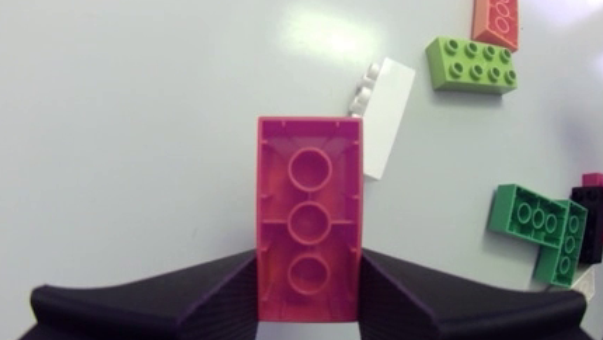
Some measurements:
For this image, determine the depth of the point at x=271, y=17. A rough figure will do. About 18 centimetres from the camera.
The point at x=76, y=233 vs the point at x=564, y=100, which is nearer the lens? Pretty sure it's the point at x=76, y=233.
What's the camera depth reading for the point at x=424, y=104? A rough figure will do. That's 19 centimetres.
What's the range from the camera to the point at x=237, y=52? A rough figure will do. Depth: 18 centimetres.
Guess how far the point at x=404, y=233 is from the lens. A rough figure will do. Maybe 18 centimetres.
